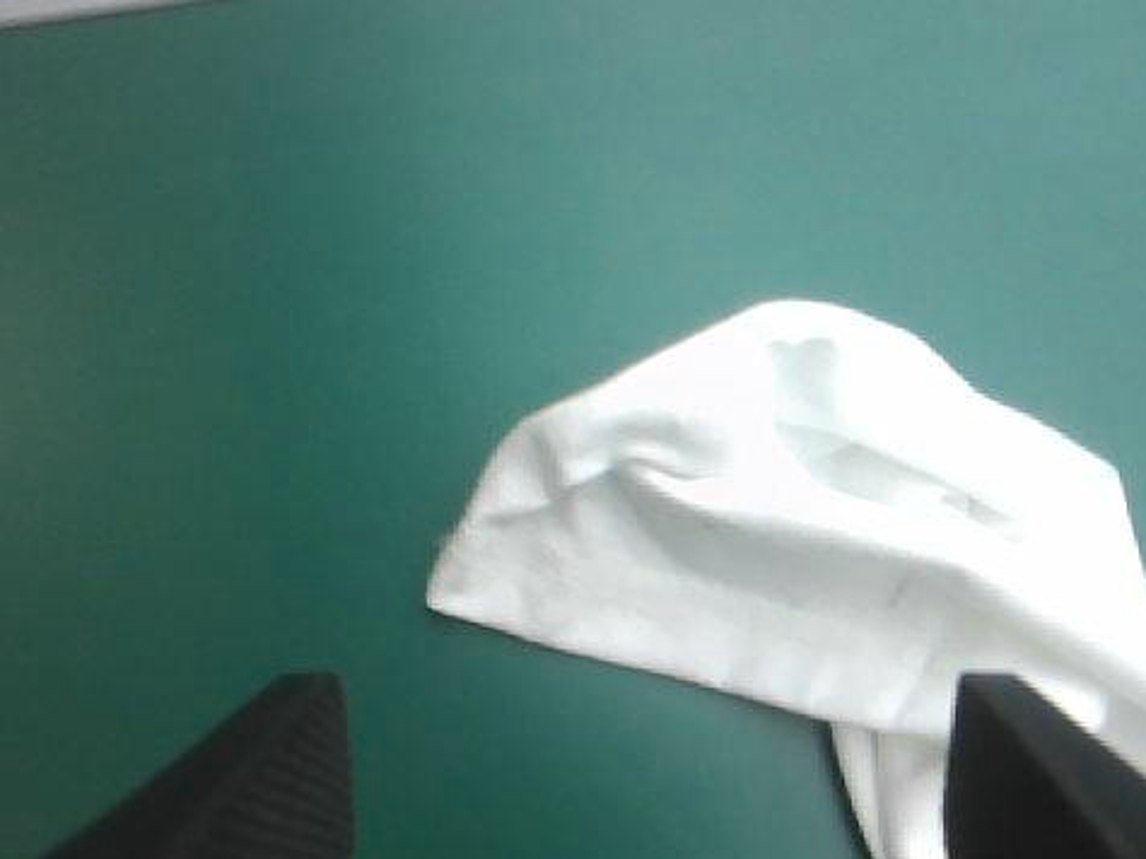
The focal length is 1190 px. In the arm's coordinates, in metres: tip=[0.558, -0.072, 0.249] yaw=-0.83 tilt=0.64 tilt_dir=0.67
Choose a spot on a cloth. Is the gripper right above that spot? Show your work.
Cloth: at (787, 515)
Going straight down, the gripper lands at: (619, 768)
Gap right in the image ≈ 0.041 m
Gap up in the image ≈ 0.057 m
Image right, in the arm's axes = (cos(yaw), sin(yaw)) = (cos(-0.83), sin(-0.83)) = (0.675, -0.738)
Image up, in the arm's axes = (-sin(yaw), cos(yaw)) = (0.738, 0.675)
Move = gap right × image right + gap up × image up = 0.041 × (0.675, -0.738) + 0.057 × (0.738, 0.675) = (0.070, 0.008) m
New position = tip + move = (0.558, -0.072) + (0.070, 0.008) = (0.628, -0.064) m
Distance to move = √(0.070² + 0.008²) = 0.070 m
Lined up (within 0.02 m)? 0.070 ≥ 0.02, so no
